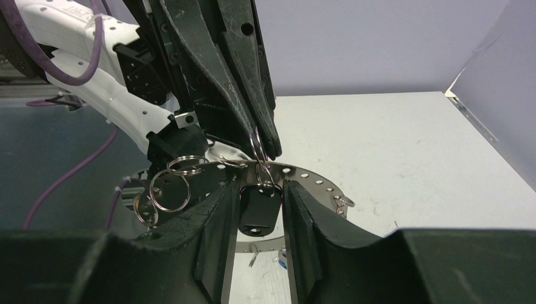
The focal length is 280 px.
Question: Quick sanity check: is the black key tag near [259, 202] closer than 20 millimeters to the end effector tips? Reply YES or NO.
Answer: YES

